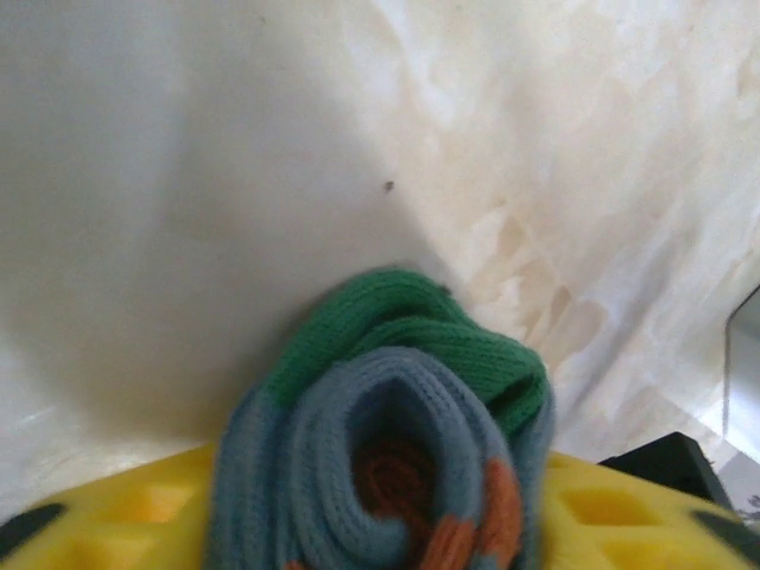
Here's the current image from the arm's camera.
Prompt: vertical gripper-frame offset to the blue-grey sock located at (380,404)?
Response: That's 2.4 centimeters up, gripper frame.

